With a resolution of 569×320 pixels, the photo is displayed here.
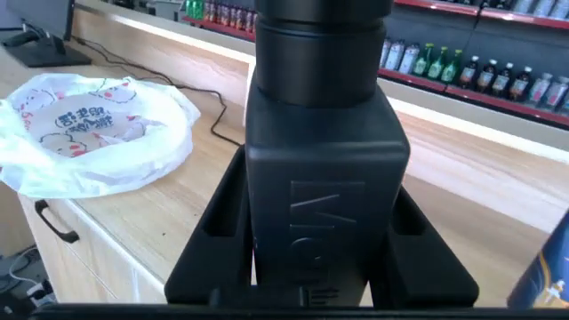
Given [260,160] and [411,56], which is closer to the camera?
[260,160]

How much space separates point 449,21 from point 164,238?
6.741ft

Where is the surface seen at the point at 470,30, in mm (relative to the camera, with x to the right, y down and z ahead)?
(1127, -784, 1732)

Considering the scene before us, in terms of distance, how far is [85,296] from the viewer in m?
0.612

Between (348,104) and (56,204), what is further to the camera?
(56,204)

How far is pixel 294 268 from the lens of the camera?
0.279ft

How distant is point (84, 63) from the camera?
95.8 centimetres

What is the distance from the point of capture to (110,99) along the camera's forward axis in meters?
0.602

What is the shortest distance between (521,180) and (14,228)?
74.50 inches

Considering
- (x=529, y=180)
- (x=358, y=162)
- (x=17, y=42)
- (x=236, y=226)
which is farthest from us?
(x=17, y=42)

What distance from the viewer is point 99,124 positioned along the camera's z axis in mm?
614

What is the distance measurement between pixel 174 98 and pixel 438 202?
0.543 m

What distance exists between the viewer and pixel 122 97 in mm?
604

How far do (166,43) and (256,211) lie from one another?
1.001 metres

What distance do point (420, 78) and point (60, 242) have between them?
1850 millimetres

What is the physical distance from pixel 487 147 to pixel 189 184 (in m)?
0.534

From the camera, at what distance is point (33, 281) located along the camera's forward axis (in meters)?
1.250

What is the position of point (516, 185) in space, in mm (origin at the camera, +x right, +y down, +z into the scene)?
(422, 42, 524)

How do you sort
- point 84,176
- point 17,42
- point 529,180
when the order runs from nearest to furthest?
point 84,176, point 529,180, point 17,42

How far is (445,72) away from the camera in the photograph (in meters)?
1.705

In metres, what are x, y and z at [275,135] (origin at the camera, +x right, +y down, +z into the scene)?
(-0.002, -0.006, 0.064)

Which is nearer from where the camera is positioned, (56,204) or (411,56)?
(56,204)

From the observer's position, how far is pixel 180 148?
48.0 cm
